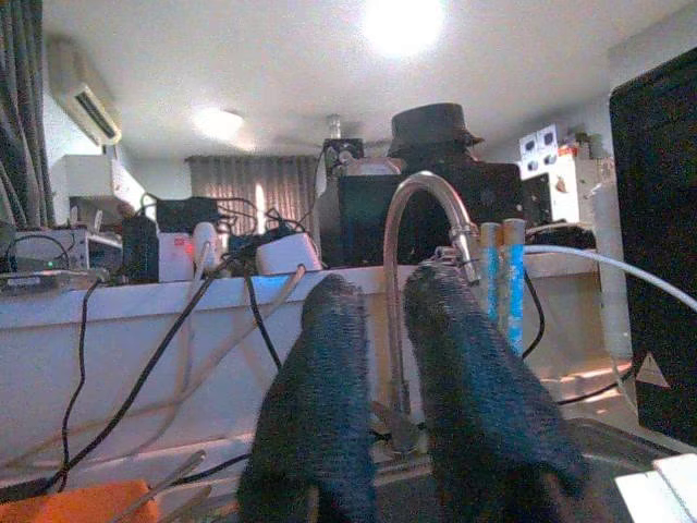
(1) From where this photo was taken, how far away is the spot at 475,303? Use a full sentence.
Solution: Relative to the camera, the spot at 475,303 sits at a depth of 8.3 centimetres.
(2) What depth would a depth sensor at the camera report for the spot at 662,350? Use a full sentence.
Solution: The spot at 662,350 is at a depth of 52.1 centimetres.
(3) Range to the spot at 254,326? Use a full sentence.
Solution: The spot at 254,326 lies at roughly 50.9 centimetres from the camera.
